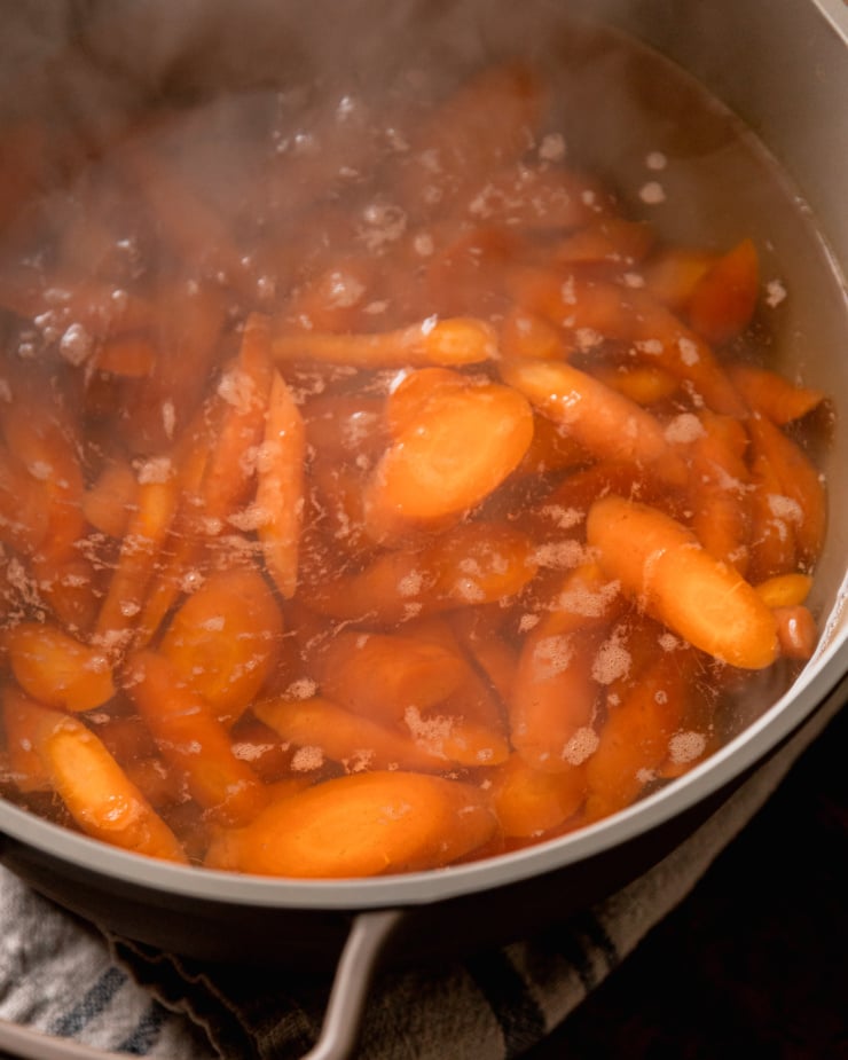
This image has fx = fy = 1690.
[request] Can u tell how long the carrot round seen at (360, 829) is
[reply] 70 mm
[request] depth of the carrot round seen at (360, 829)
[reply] 410 mm
